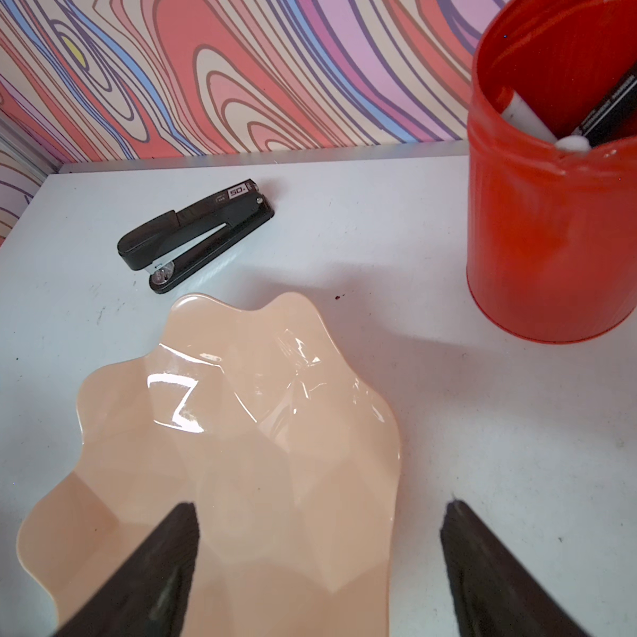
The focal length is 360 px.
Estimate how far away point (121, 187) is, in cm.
50.8
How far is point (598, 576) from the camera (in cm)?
18.2
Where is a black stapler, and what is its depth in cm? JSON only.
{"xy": [235, 208], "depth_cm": 35.6}
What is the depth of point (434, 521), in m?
0.216
